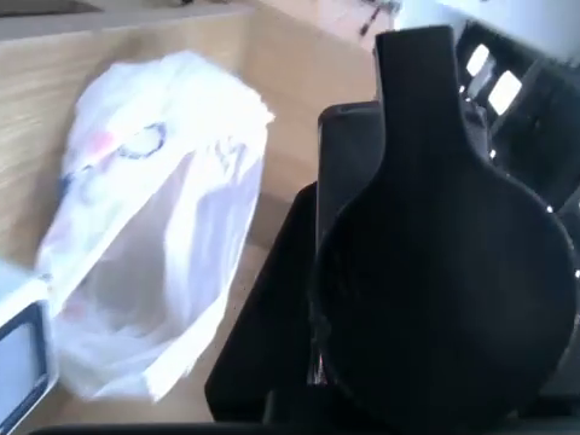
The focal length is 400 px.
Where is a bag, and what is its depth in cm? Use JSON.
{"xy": [143, 243], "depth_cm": 46.6}
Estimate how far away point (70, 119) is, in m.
0.29
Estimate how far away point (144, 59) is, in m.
0.36
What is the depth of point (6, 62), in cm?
21.8
